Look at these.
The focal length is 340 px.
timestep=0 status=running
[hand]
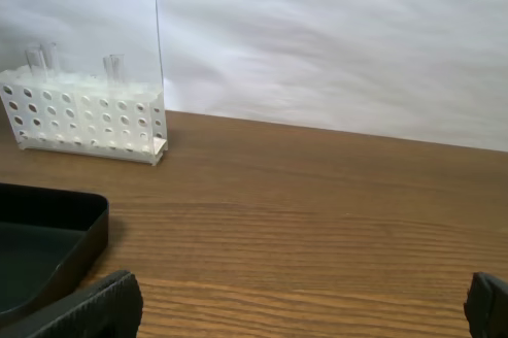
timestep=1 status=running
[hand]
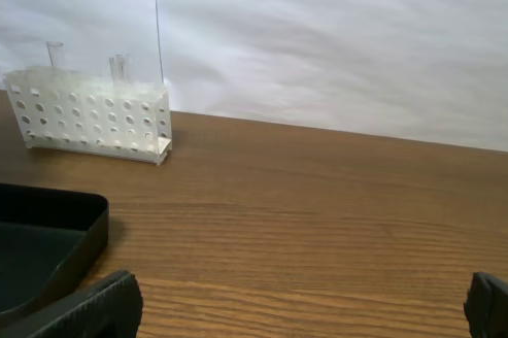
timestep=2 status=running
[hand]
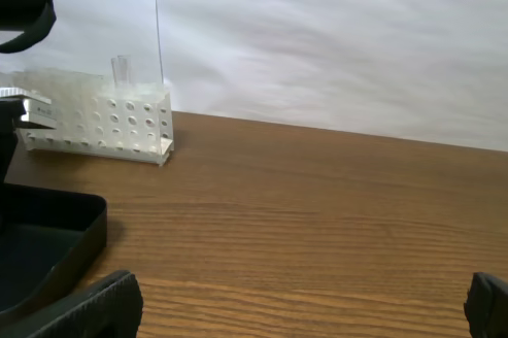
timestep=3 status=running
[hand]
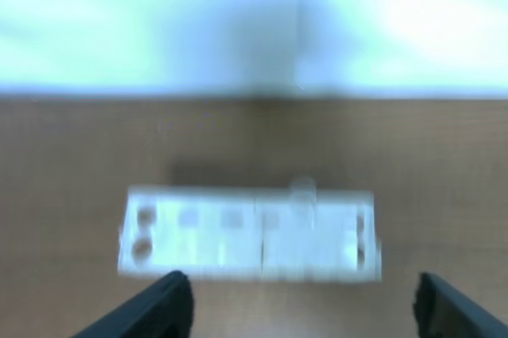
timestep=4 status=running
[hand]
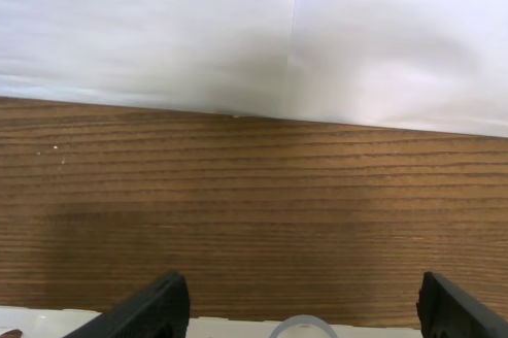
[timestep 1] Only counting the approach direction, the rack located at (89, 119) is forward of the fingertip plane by 13.1in.
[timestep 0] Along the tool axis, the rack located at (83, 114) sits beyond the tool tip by 13.1in.
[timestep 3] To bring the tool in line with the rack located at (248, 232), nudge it left.
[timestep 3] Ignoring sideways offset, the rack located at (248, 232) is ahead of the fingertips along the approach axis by 4.7in.
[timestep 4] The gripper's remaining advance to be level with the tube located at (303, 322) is 2.4in.
